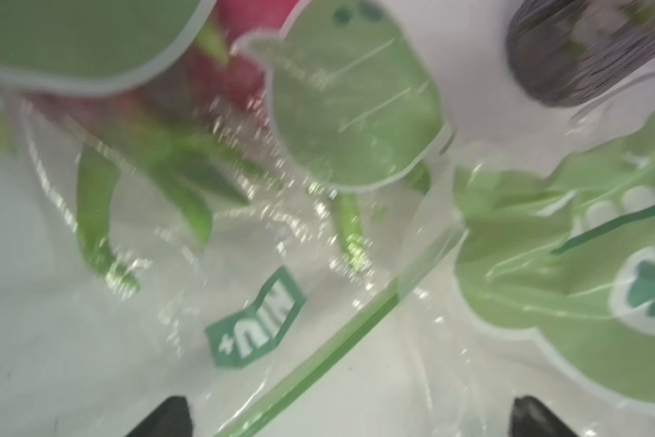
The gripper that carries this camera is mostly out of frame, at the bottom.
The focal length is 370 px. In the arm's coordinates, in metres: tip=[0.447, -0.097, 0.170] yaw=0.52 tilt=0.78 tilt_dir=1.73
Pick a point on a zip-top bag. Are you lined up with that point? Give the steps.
Zip-top bag: pixel (238, 250)
Where the gripper would land, going straight down: (281, 355)
Gap right in the picture ≈ -0.030 m
Gap up in the picture ≈ 0.060 m
Picture right, in the arm's axes = (cos(yaw), sin(yaw)) = (cos(0.52), sin(0.52)) = (0.868, 0.497)
Picture up, in the arm's axes = (-sin(yaw), cos(yaw)) = (-0.497, 0.868)
Move = gap right * picture right + gap up * picture up = -0.030 * (0.868, 0.497) + 0.060 * (-0.497, 0.868) = (-0.056, 0.037) m
Goal = tip + move = (0.447, -0.097) + (-0.056, 0.037) = (0.391, -0.060) m
Distance to move = sqrt((-0.056)^2 + 0.037^2) = 0.067 m
Lined up (within 0.02 m)? 0.067 >= 0.02, so no
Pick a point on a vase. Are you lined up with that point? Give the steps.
Vase: pixel (633, 13)
Where the gripper would land, going straight down: (281, 355)
Gap right in the picture ≈ 0.214 m
Gap up in the picture ≈ 0.207 m
Picture right, in the arm's axes = (cos(yaw), sin(yaw)) = (cos(0.52), sin(0.52)) = (0.868, 0.497)
Picture up, in the arm's axes = (-sin(yaw), cos(yaw)) = (-0.497, 0.868)
Move = gap right * picture right + gap up * picture up = 0.214 * (0.868, 0.497) + 0.207 * (-0.497, 0.868) = (0.083, 0.286) m
Goal = tip + move = (0.447, -0.097) + (0.083, 0.286) = (0.530, 0.189) m
Distance to move = sqrt(0.083^2 + 0.286^2) = 0.298 m
Lined up (within 0.02 m)? 0.298 >= 0.02, so no
